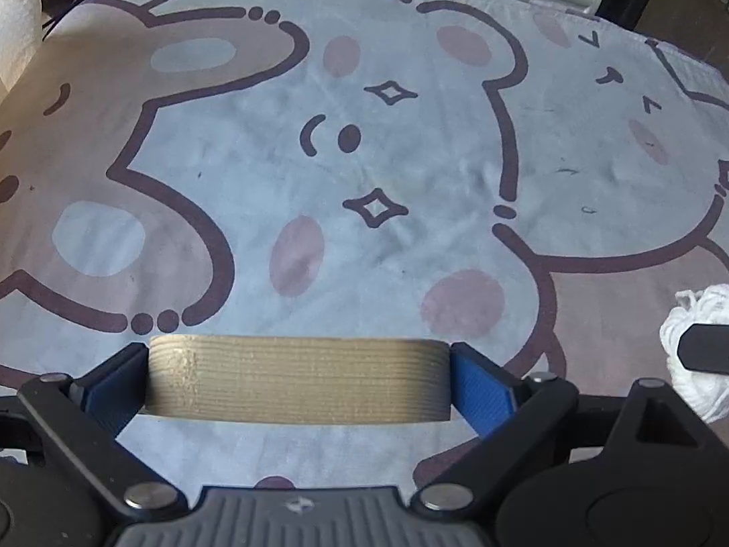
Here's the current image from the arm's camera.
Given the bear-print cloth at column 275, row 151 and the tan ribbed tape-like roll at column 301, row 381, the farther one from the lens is the bear-print cloth.
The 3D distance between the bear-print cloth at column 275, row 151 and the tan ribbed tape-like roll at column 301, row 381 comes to 21.2 centimeters.
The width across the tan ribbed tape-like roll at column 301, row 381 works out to 2.1 centimeters.
